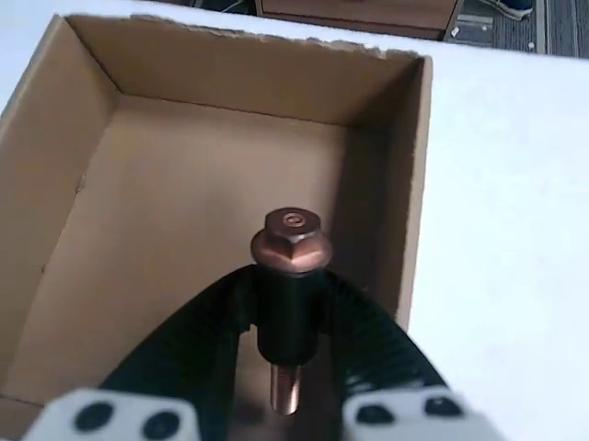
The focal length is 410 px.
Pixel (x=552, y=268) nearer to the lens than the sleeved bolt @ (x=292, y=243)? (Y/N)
N.
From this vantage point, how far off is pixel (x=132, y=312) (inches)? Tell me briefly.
The z-distance from the camera to pixel (x=132, y=312) is 7.2 inches.
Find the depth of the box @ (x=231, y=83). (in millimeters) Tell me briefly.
The box @ (x=231, y=83) has a depth from the camera of 205 millimeters.
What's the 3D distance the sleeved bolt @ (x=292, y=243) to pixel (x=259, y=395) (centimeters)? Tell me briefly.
A straight line from the sleeved bolt @ (x=292, y=243) to pixel (x=259, y=395) would be 8.9 centimeters long.
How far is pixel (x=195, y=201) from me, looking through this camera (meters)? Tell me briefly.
The estimated depth of pixel (x=195, y=201) from the camera is 0.204 meters.
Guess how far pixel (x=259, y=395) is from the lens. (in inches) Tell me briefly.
The distance between the lens and pixel (x=259, y=395) is 6.7 inches.
